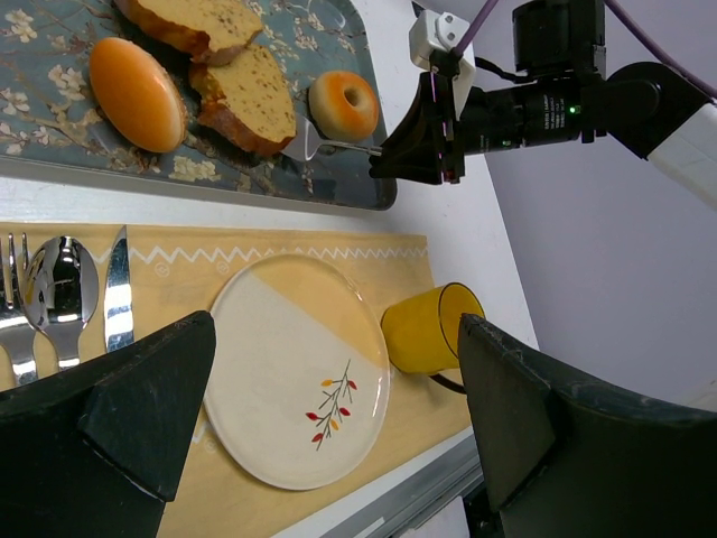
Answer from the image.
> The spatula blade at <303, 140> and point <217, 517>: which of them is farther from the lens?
the spatula blade at <303, 140>
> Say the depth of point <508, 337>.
about 11.6 centimetres
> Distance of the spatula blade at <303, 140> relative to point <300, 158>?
about 1.8 centimetres
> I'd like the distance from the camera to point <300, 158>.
about 45.2 centimetres
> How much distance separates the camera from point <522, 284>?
about 83.6 centimetres
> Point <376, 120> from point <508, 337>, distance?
about 45.6 centimetres
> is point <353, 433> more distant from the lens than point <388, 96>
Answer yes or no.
no
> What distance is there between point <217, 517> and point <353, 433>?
about 14.2 centimetres
